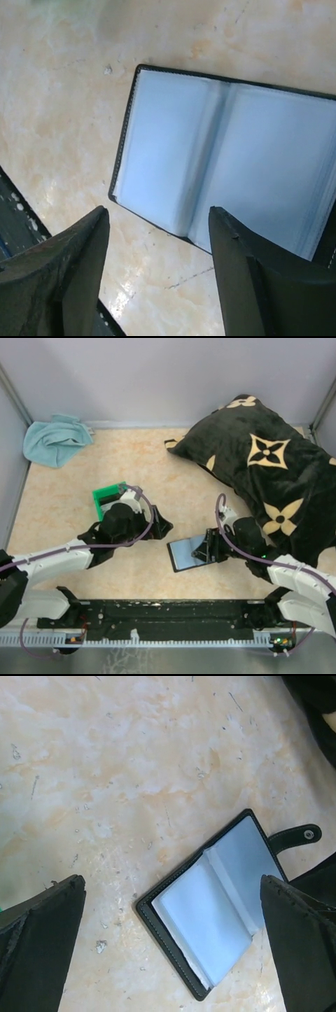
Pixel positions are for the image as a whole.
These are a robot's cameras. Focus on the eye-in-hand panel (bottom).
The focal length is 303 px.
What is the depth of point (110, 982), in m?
0.218
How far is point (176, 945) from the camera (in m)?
0.242
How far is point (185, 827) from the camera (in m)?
0.268
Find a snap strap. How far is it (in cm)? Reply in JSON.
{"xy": [297, 835], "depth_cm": 31.0}
